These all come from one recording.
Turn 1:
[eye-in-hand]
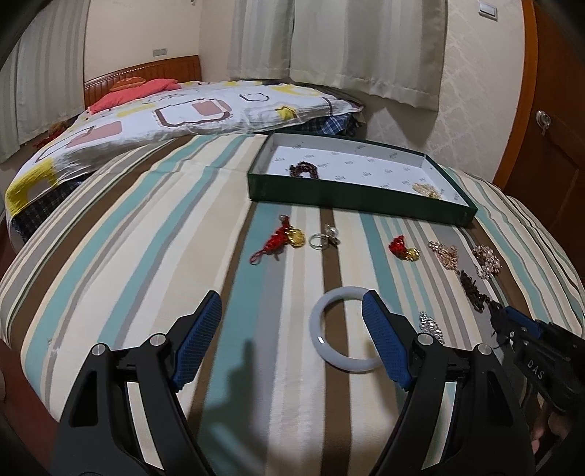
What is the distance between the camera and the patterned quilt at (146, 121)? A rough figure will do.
52 centimetres
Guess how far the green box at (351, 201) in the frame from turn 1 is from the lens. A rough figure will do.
26 centimetres
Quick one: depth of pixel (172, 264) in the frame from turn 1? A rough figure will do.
18 centimetres
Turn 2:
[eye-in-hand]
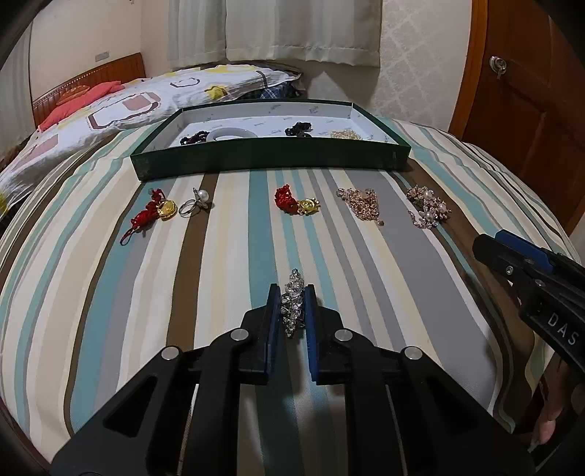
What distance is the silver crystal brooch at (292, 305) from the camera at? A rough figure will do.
12 centimetres
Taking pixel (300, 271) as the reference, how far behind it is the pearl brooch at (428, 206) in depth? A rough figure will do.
4 centimetres
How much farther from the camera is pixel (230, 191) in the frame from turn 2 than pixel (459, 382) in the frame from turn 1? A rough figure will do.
15 centimetres
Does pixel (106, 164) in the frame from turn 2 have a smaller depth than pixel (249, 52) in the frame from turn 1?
Yes
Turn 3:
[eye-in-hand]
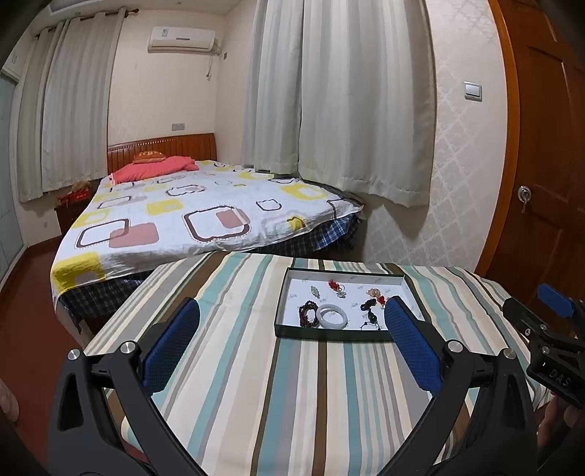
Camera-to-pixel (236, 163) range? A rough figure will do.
237 centimetres
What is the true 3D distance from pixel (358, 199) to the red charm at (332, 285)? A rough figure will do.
79 centimetres
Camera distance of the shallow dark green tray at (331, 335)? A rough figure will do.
40 centimetres
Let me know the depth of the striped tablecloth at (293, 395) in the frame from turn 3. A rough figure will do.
29 centimetres
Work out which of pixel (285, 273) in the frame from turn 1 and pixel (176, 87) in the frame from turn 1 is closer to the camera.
Pixel (285, 273) in the frame from turn 1
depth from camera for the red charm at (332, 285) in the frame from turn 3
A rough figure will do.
57 centimetres
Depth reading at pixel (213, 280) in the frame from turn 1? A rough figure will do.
18 centimetres
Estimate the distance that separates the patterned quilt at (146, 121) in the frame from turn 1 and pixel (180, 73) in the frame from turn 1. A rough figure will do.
213 centimetres
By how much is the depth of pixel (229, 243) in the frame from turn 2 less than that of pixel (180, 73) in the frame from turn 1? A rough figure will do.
165 centimetres
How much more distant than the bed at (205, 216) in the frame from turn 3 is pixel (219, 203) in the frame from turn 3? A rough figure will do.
14 centimetres
